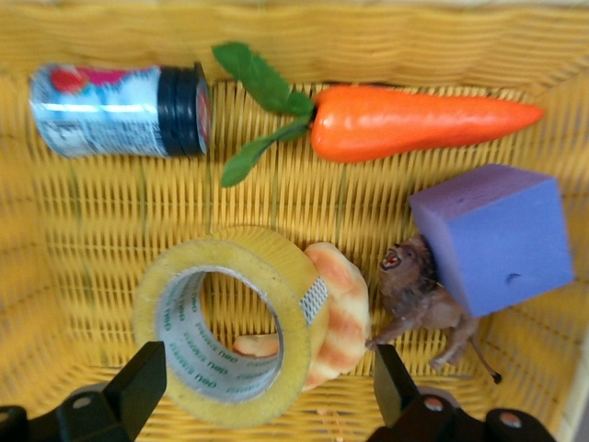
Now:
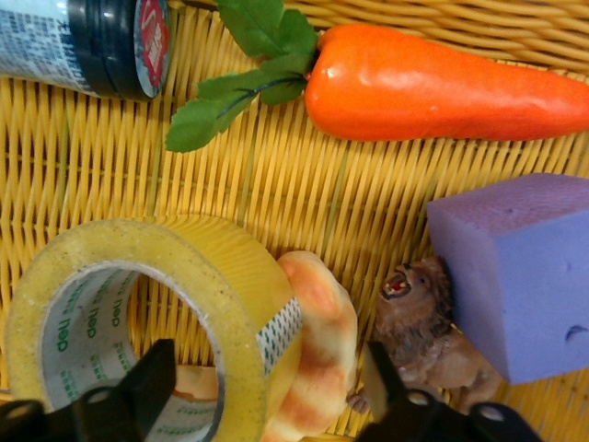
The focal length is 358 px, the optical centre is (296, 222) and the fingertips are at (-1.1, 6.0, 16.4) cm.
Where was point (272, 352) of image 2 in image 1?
[310, 313]
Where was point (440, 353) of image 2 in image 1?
[429, 304]
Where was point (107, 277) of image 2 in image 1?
[189, 278]
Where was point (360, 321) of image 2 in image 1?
[370, 289]
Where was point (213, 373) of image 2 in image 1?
[267, 337]
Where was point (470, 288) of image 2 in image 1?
[442, 256]
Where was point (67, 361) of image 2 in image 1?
[172, 337]
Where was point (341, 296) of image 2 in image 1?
[353, 271]
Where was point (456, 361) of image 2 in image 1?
[442, 308]
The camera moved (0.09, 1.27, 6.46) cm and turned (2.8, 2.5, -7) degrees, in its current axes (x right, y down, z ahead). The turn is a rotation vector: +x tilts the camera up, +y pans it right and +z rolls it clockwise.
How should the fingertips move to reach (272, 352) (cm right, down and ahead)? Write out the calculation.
In image 1: (310, 313)
Lens distortion: small
With the camera's turn undone = (310, 313) rotated by (-2.8, -2.5, 7) degrees = (282, 332)
Disparity in y = 332 - 352 = -20 px
Pixels from centre = 332 - 222 = 110 px
Depth = (focal length · move down - pixels from centre · move ahead) / disparity = (358 · 1.27 - 110 · 6.46) / (-20) = (454.66 - 710.6) / (-20) = -255.94 / (-20) = 12.8 cm
Right of the camera = (x - centre x) · depth / focal length = (272 - 296) · 12.8 / 358 = -0.9 cm
Down from the camera = (y - centre y) · depth / focal length = (352 - 222) · 12.8 / 358 = 4.6 cm
From the fingertips = (right, down, depth) - fingertips = (-0.9, 4.6, 12.8) - (-1.1, 6.0, 16.4) = (0.2, -1.4, -3.6) cm
Would the fingertips close on that exact spot? maybe
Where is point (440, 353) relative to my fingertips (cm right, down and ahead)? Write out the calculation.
In image 1: (429, 304)
Lens distortion: small
With the camera's turn undone = (429, 304) rotated by (-2.8, -2.5, 7) degrees = (401, 336)
Disparity in x = 401 - 440 = -39 px
Pixels from centre = 401 - 296 = 105 px
Depth = (focal length · move right - pixels from centre · move ahead) / disparity = (358 · 0.09 - 105 · 6.46) / (-39) = (32.22 - 678.3) / (-39) = -646.08 / (-39) = 16.6 cm
Right of the camera = (x - centre x) · depth / focal length = (440 - 296) · 16.6 / 358 = 6.7 cm
Down from the camera = (y - centre y) · depth / focal length = (353 - 222) · 16.6 / 358 = 6.1 cm
From the fingertips = (right, down, depth) - fingertips = (6.7, 6.1, 16.6) - (-1.1, 6.0, 16.4) = (7.8, 0.1, 0.2) cm
Would the fingertips close on that exact spot? no
